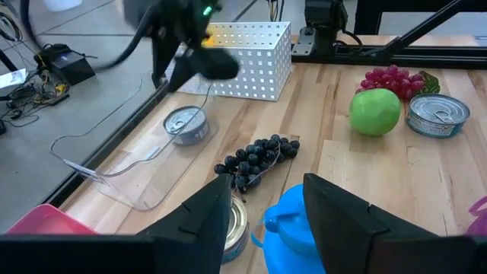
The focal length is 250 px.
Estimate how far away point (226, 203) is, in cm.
9.2
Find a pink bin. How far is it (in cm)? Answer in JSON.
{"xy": [46, 221], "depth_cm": 34.7}
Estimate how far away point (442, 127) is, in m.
0.399
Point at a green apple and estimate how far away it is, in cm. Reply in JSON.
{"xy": [374, 109], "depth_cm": 39.2}
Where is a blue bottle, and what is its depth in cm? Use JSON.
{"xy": [291, 255], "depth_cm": 18.0}
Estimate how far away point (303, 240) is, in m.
0.164
